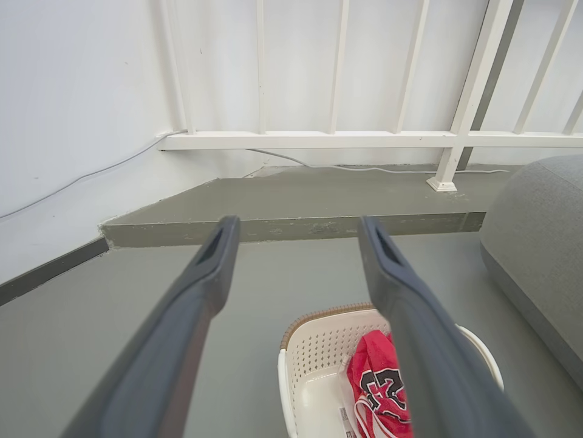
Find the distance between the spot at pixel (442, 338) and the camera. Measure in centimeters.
Roughly 6 cm.
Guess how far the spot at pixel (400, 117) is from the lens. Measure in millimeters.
Roughly 835 mm.
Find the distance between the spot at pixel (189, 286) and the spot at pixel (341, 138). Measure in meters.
Roughly 0.82 m.
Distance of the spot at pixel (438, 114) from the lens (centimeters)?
Roughly 111 cm.
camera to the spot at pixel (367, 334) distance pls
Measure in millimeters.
Roughly 494 mm.
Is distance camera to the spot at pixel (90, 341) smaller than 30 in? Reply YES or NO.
YES.
